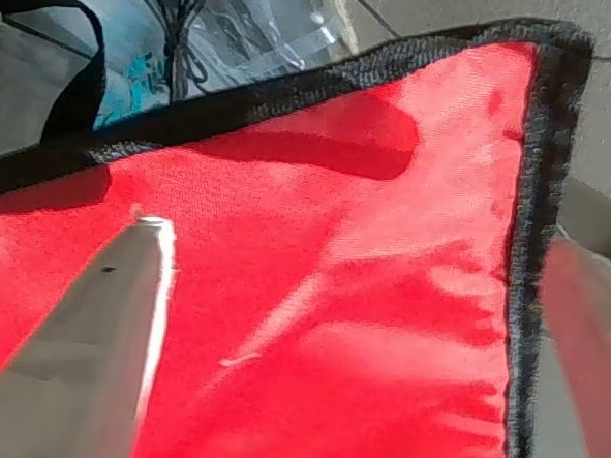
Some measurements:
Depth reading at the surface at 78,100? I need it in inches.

15.7 in.

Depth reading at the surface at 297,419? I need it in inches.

8.8 in.

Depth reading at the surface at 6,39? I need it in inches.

14.1 in.

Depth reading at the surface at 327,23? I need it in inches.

18.2 in.

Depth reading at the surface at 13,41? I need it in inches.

14.2 in.

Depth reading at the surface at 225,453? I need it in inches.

9.4 in.

